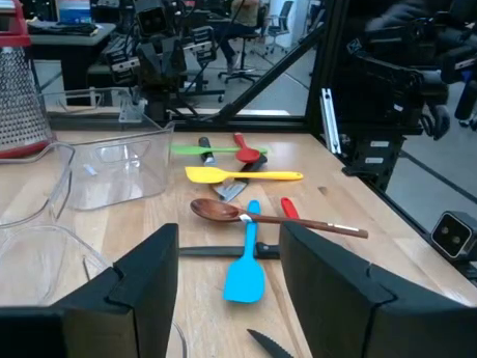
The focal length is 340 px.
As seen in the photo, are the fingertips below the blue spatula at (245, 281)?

no

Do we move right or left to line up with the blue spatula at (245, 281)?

right

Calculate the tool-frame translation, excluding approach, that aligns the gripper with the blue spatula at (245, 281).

right by 1.6in and down by 6.4in

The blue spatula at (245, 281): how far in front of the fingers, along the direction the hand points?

7.4in

